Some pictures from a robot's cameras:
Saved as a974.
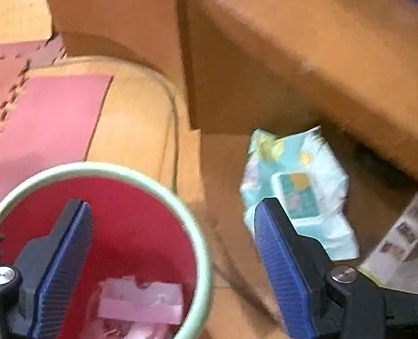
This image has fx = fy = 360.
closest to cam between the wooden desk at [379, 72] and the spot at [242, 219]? The closer one is the wooden desk at [379, 72].
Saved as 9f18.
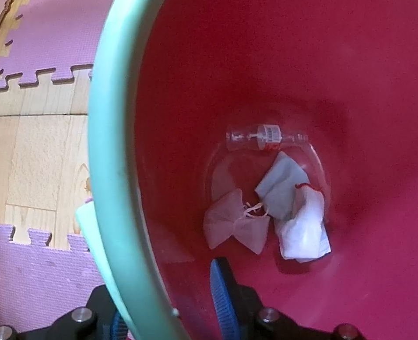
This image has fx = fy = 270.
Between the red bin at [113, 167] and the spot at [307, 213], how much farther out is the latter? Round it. Estimated 18 cm.
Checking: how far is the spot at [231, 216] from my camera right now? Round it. 28 cm.
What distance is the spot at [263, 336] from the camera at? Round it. About 7 cm.
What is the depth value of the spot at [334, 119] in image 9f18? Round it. About 26 cm from the camera.
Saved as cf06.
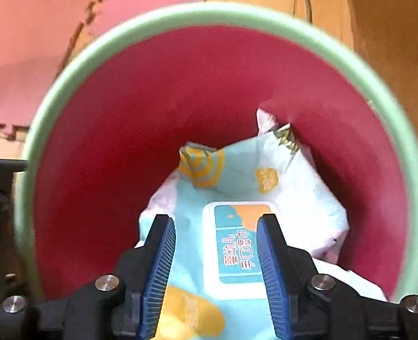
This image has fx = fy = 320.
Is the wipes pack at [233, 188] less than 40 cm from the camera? yes
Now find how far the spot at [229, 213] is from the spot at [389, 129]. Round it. I'd say 13 cm.
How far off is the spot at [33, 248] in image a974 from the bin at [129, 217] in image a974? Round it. That's roughly 34 cm.
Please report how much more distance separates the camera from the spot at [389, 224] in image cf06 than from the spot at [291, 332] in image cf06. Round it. Approximately 8 cm.
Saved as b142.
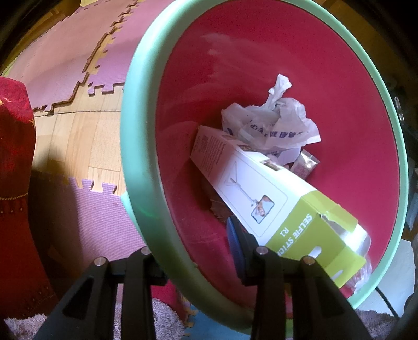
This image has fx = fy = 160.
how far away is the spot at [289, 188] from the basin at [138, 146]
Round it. roughly 9 cm
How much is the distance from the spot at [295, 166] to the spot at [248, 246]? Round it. About 20 cm, straight-line.
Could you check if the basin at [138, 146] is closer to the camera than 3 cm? no
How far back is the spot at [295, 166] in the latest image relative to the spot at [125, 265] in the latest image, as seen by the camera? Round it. Around 16 cm deeper.
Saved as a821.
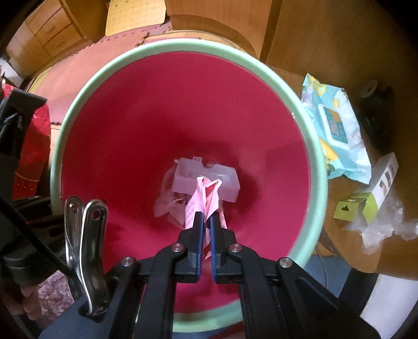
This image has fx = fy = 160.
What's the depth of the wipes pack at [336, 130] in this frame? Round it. The depth is 21 cm.
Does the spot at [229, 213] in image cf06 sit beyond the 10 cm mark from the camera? yes
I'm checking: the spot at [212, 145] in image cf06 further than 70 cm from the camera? no
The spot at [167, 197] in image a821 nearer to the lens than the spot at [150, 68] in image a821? no
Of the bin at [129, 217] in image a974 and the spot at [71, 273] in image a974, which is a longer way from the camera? It would be the bin at [129, 217] in image a974.
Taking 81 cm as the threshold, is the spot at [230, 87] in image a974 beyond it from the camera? no
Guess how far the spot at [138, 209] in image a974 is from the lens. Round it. The camera is 40 cm from the spot at [138, 209] in image a974.
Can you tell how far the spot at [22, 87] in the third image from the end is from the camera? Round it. Roughly 59 cm from the viewpoint.
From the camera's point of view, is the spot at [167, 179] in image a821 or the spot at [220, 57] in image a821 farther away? It's the spot at [167, 179] in image a821.
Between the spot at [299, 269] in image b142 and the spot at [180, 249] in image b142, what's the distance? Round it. I get 6 cm.
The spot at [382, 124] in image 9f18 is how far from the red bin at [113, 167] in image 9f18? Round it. Roughly 25 cm in a straight line.
